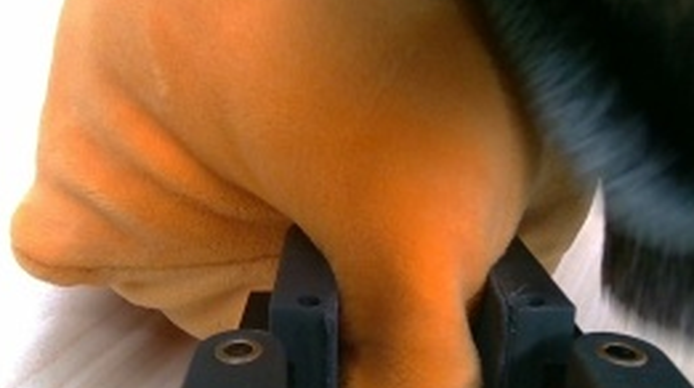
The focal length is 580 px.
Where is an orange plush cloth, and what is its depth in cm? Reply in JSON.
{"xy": [280, 91], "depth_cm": 7.4}
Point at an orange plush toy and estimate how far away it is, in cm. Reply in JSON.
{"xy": [344, 75], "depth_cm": 7.3}
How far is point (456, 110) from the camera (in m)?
0.074
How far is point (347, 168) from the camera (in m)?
0.075
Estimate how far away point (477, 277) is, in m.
0.083
